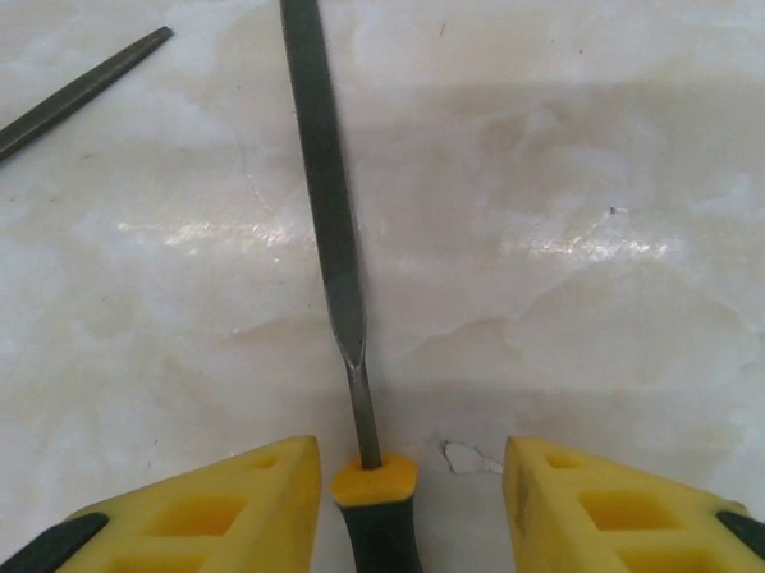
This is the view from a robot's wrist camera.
Reaching the screwdriver at (374, 490) means the fingers travel 0.8 cm to the left, 0.9 cm down and 0.1 cm forward.
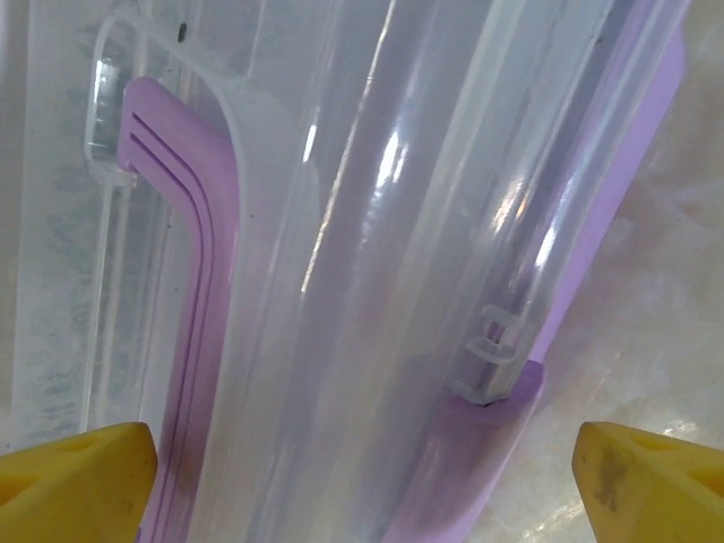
Reaching the purple handle at (166, 144) means the fingers travel 3.9 cm to the left, 5.8 cm up and 2.2 cm forward.
